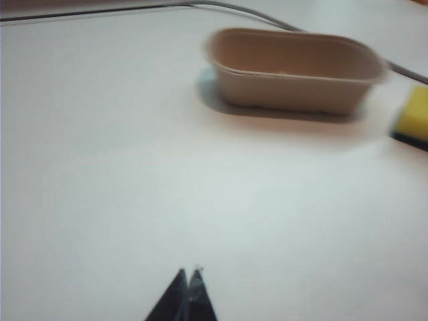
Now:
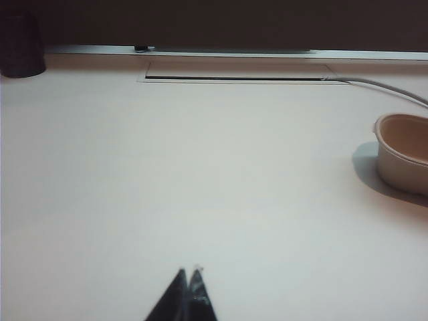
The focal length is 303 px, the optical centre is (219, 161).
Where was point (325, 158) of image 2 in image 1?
[167, 88]
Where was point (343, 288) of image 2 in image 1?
[181, 214]
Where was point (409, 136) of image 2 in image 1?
[243, 50]
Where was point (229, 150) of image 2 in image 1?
[54, 99]
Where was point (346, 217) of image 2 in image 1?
[186, 143]
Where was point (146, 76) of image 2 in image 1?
out of view
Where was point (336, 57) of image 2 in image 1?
out of view
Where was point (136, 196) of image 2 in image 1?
out of view
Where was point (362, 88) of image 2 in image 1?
[207, 11]
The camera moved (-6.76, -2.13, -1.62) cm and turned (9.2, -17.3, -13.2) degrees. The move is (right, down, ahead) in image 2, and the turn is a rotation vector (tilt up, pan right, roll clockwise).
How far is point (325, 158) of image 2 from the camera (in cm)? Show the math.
Match in image 1: (167, 88)
Lens distortion: small
Without the rotation = (167, 88) rotated by (-9.2, 17.3, 13.2) degrees = (271, 139)
Disparity in x = 271 - 325 = -54 px
Pixels from centre = 271 - 219 = 52 px
Depth = (focal length × move right - pixels from centre × move ahead) / disparity = (303 × (-6.76) - 52 × (-1.62)) / (-54) = (-2048.28 - (-84.24)) / (-54) = -1964.04 / (-54) = 36.4 cm
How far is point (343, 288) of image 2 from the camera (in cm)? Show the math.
Match in image 1: (181, 214)
Lens distortion: small
Without the rotation = (181, 214) rotated by (-9.2, 17.3, 13.2) degrees = (255, 266)
Disparity in x = 255 - 343 = -88 px
Pixels from centre = 255 - 219 = 36 px
Depth = (focal length × move right - pixels from centre × move ahead) / disparity = (303 × (-6.76) - 36 × (-1.62)) / (-88) = (-2048.28 - (-58.32)) / (-88) = -1989.96 / (-88) = 22.6 cm
